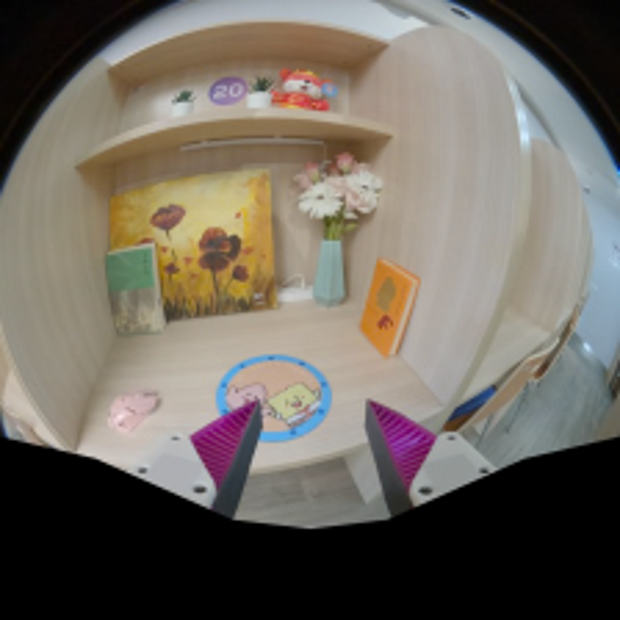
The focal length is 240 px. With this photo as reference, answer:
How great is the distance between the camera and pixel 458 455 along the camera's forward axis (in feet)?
0.239

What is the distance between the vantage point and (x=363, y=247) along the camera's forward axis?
25.34 inches

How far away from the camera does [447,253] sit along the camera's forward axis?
359 mm

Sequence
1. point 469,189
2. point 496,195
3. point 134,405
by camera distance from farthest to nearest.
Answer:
point 134,405
point 469,189
point 496,195

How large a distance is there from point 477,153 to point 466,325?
27.8cm

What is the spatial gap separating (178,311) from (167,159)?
45.4 centimetres

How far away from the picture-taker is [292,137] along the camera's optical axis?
545 millimetres

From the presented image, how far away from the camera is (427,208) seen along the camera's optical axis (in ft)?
1.253

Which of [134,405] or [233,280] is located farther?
[233,280]

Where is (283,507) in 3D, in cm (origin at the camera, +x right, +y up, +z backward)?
(-11.5, -85.3, -76.4)

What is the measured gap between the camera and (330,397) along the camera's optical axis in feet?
1.409

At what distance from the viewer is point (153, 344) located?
0.529 metres

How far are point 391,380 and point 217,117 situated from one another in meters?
0.630

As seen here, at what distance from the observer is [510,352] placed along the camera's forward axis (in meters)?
0.514

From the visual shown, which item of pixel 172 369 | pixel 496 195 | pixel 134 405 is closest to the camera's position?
pixel 496 195

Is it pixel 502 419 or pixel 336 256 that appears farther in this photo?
pixel 502 419

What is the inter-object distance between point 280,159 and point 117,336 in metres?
0.708

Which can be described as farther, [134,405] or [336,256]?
[336,256]

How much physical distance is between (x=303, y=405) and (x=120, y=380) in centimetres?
42.1

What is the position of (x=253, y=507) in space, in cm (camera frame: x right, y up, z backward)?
(-24.7, -85.9, -74.7)

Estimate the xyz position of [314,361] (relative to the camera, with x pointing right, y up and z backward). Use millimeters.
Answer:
(8, -113, -518)

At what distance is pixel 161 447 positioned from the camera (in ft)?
0.259

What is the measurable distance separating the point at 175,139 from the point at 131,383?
569 mm
